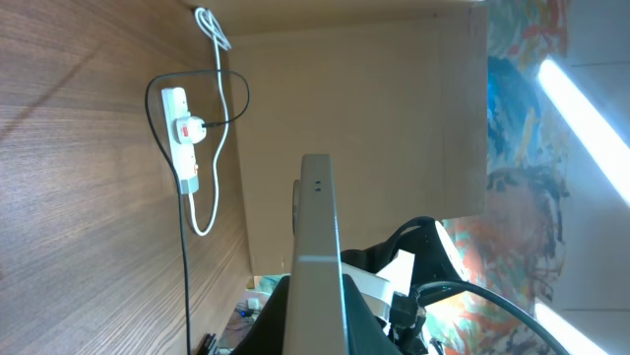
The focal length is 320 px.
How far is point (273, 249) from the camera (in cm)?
108.2
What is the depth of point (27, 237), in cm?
31.3
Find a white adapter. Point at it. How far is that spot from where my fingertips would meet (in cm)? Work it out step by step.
Where the fingertips would meet: at (312, 291), depth ≈ 9.5 cm
White adapter: at (187, 131), depth ≈ 58.4 cm
Ahead = object depth - fingertip depth = 58.4 - 9.5 = 48.9 cm
Right of the fingertips ≈ -23.4 cm
Down from the fingertips ≈ -12.0 cm
Distance = sqrt(ahead^2 + right^2 + down^2) = sqrt(48.9^2 + (-23.4)^2 + (-12.0)^2) = 55.5 cm
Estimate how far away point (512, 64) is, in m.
2.273
